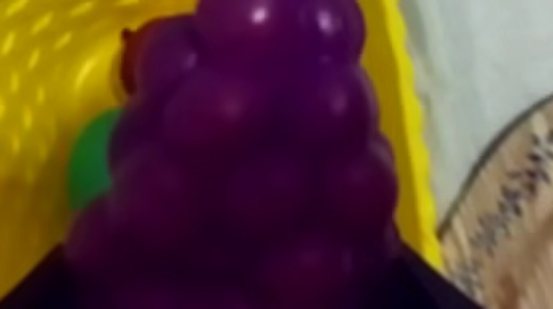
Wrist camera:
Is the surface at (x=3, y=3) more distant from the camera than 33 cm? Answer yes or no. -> No.
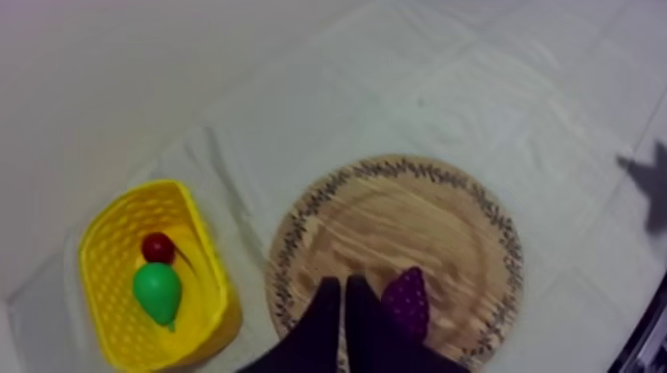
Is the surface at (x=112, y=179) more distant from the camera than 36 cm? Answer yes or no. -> Yes.
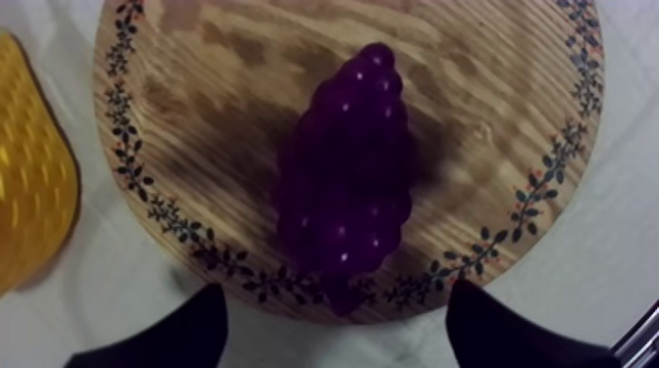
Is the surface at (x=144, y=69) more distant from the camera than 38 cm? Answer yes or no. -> No.
